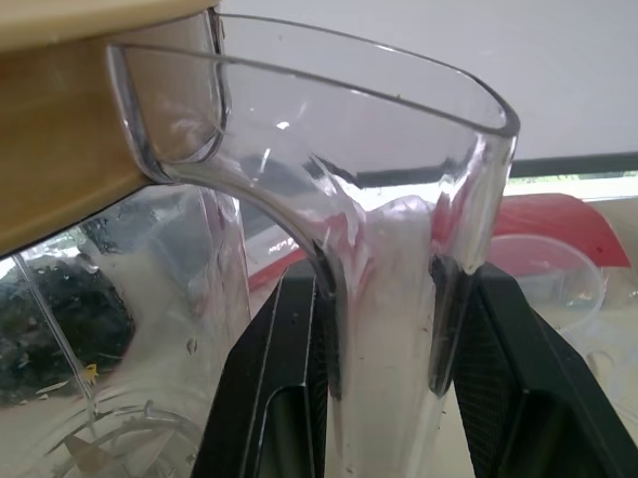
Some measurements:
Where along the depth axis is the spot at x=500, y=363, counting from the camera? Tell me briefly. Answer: Looks like 2.5 inches.
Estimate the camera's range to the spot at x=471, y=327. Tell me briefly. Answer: That's 2.9 inches.
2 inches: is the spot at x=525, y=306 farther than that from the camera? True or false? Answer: true
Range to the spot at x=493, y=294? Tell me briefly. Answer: Looks like 2.8 inches.
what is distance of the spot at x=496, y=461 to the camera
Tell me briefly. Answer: The camera is 2.5 inches from the spot at x=496, y=461.
